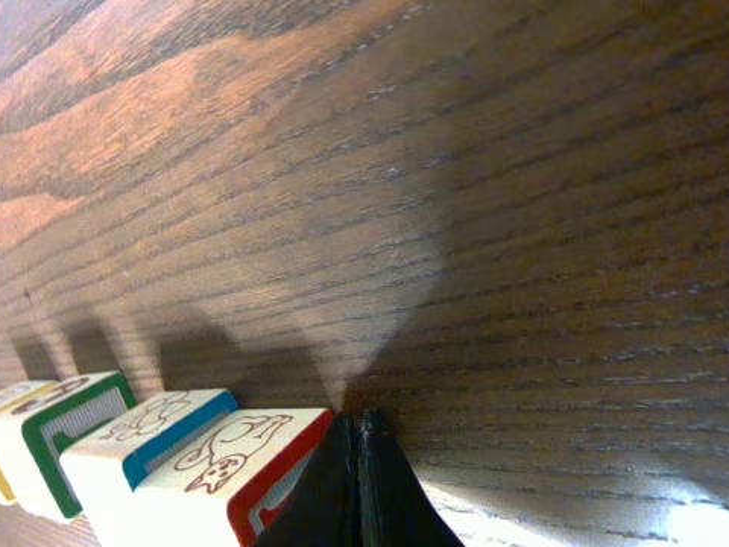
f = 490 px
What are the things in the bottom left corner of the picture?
They are toy blocks with coloured edges and little drawings on them.
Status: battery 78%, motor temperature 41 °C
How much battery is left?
The battery is at 78%.
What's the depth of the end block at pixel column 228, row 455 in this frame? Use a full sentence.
The end block at pixel column 228, row 455 has a depth from the camera of 3.7in.
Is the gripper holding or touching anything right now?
It doesn't seem to be holding anything, though it's right beside a block.
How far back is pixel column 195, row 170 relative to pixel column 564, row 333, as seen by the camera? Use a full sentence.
The distance from the camera to pixel column 195, row 170 minus the distance to pixel column 564, row 333 comes out to 1.1in.
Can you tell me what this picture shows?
It shows a row of toy blocks with coloured borders and printed drawings on a dark wood-grain surface, with the dark tip of a gripper at the bottom edge.
